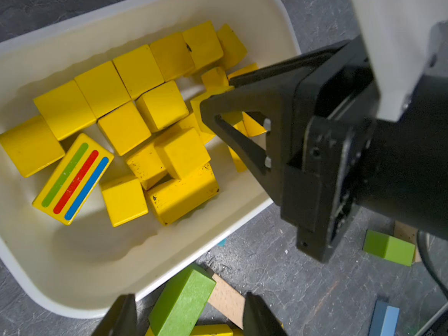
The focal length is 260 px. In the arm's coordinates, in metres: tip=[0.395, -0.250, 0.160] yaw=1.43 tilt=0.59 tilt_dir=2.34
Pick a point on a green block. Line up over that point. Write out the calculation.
Green block: pixel (180, 304)
Going straight down, the gripper lands at: (126, 225)
Error right in the image ≈ 0.041 m
Error up in the image ≈ -0.063 m
Image right, in the arm's axes = (cos(yaw), sin(yaw)) = (cos(1.43), sin(1.43)) = (0.140, 0.990)
Image up, in the arm's axes = (-sin(yaw), cos(yaw)) = (-0.990, 0.140)
Move = error right × image right + error up × image up = 0.041 × (0.140, 0.990) + (-0.063) × (-0.990, 0.140) = (0.068, 0.032) m
New position = tip + move = (0.395, -0.250) + (0.068, 0.032) = (0.463, -0.218) m
Length of the move = √(0.068² + 0.032²) = 0.075 m
Lined up already (within 0.02 m)? 0.075 ≥ 0.02, so no
